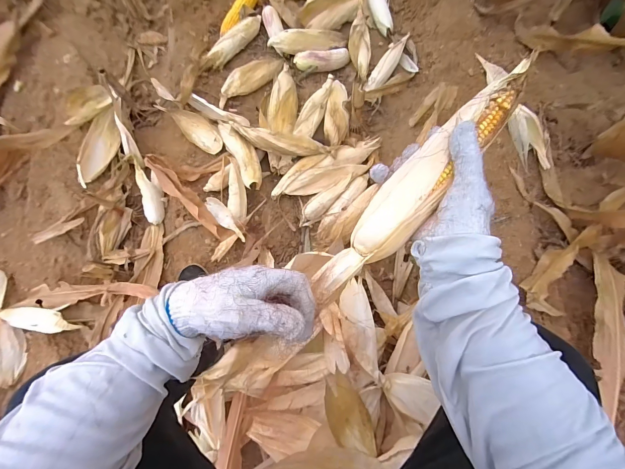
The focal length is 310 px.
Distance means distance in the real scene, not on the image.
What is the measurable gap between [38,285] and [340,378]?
31.22 inches

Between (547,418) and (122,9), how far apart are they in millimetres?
1515

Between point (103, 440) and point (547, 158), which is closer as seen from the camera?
point (103, 440)

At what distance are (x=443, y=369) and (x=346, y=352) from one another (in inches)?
13.72

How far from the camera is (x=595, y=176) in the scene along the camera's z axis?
895 mm

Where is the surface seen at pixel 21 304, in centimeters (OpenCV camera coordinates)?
(-71.7, 17.3, 75.8)

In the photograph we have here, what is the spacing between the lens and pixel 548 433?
25.2cm

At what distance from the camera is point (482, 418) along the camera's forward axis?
28.8cm

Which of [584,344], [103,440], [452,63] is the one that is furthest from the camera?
[452,63]

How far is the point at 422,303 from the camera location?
13.25 inches

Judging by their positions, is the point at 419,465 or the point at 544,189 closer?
the point at 419,465

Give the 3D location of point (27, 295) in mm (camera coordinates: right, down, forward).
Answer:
(-737, 157, 796)

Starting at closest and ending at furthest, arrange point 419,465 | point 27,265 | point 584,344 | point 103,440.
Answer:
1. point 103,440
2. point 419,465
3. point 584,344
4. point 27,265

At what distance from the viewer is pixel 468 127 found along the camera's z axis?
0.30 meters

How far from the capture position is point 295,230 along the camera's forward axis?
2.815ft

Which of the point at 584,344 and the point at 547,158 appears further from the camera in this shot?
the point at 547,158

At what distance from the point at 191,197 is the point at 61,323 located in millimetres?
421

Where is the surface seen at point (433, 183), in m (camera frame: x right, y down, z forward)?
(0.126, -0.053, 0.321)

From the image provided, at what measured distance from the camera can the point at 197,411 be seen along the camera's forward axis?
2.363 feet

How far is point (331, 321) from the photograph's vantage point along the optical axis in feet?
2.23

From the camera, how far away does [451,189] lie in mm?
311

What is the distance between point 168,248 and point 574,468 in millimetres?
897

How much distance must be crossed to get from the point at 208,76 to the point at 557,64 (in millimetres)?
1132
